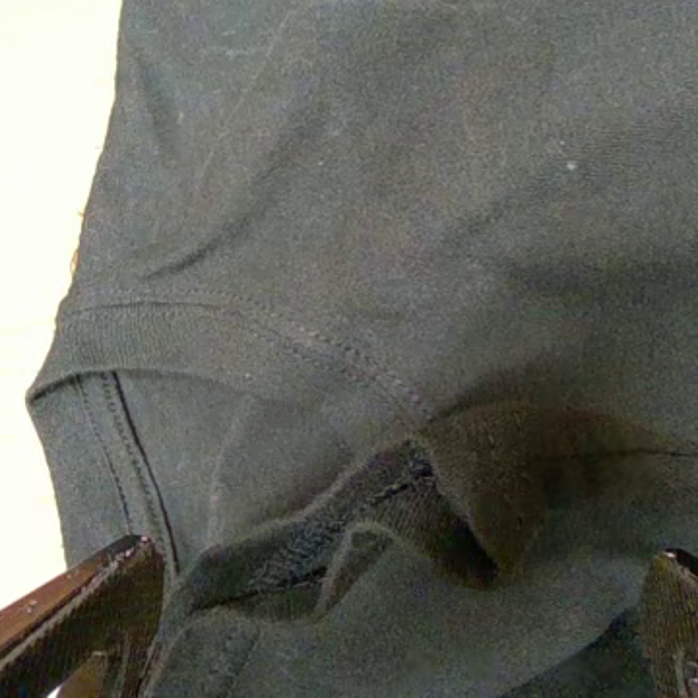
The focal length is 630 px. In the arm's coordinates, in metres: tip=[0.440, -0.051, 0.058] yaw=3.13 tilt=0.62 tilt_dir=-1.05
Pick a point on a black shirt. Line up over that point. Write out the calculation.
Black shirt: pixel (563, 231)
Going straight down, the gripper lands at: (482, 515)
Gap right in the image ≈ 0.017 m
Gap up in the image ≈ 0.067 m
Image right, in the arm's axes = (cos(yaw), sin(yaw)) = (cos(3.13), sin(3.13)) = (-1.000, 0.012)
Image up, in the arm's axes = (-sin(yaw), cos(yaw)) = (-0.012, -1.000)
Move = gap right × image right + gap up × image up = 0.017 × (-1.000, 0.012) + 0.067 × (-0.012, -1.000) = (-0.018, -0.067) m
Goal = tip + move = (0.440, -0.051) + (-0.018, -0.067) = (0.422, -0.118) m
Length of the move = √((-0.018)² + (-0.067)²) = 0.069 m
Lined up before moving (within 0.02 m)? 0.069 ≥ 0.02, so no
